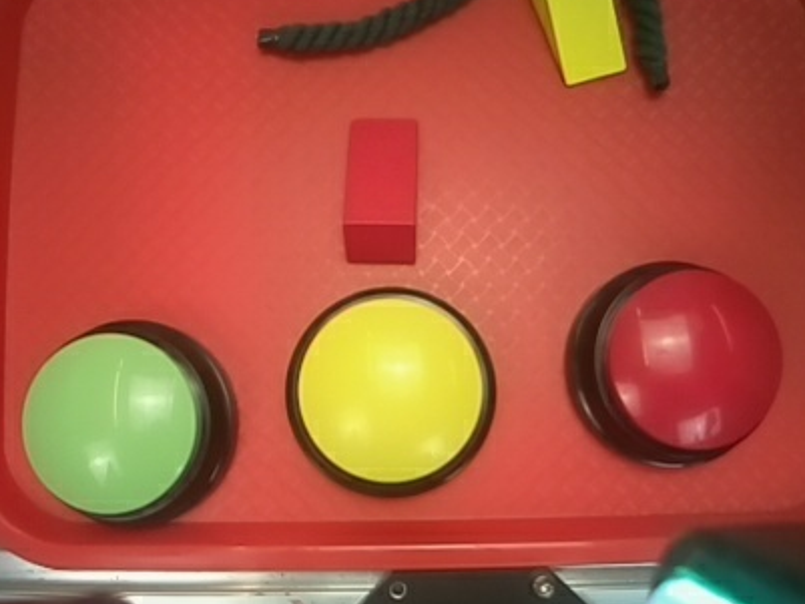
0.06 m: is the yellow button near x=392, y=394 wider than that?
Yes

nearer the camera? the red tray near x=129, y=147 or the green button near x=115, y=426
The green button

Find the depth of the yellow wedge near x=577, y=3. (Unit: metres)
~0.282 m

